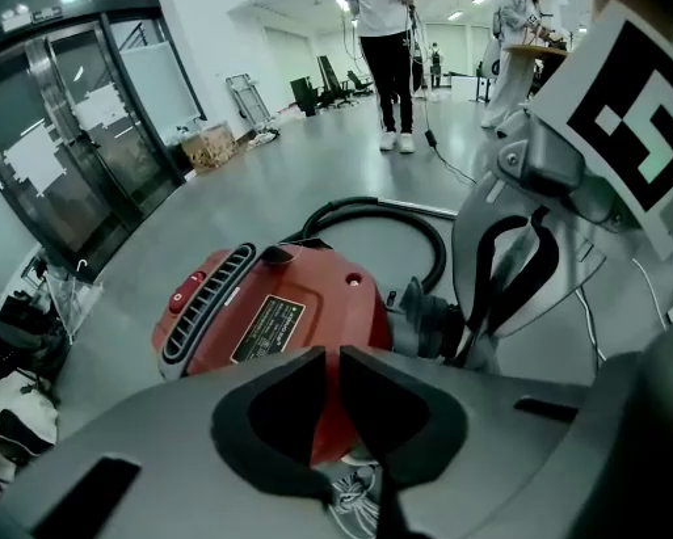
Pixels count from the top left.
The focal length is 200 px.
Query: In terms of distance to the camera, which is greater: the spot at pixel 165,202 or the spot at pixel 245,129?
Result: the spot at pixel 245,129
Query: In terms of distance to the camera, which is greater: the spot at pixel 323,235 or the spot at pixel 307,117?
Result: the spot at pixel 307,117
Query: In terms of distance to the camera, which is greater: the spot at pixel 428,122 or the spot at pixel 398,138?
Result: the spot at pixel 428,122
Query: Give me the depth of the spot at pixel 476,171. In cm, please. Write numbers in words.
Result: ninety-seven centimetres
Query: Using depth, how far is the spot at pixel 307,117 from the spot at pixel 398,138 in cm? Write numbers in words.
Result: two hundred sixty-five centimetres
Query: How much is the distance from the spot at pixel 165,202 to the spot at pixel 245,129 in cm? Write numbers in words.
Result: one hundred seventy-four centimetres
